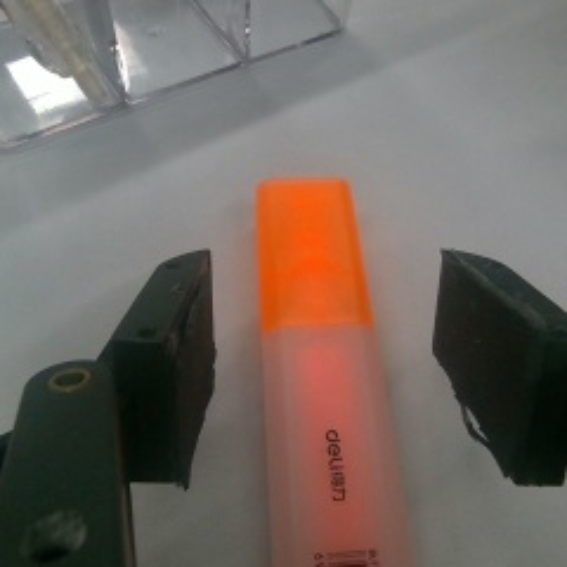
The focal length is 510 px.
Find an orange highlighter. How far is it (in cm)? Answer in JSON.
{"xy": [339, 502], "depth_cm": 9.0}
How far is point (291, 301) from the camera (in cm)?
10.9
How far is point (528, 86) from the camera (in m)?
0.17
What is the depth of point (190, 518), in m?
0.10
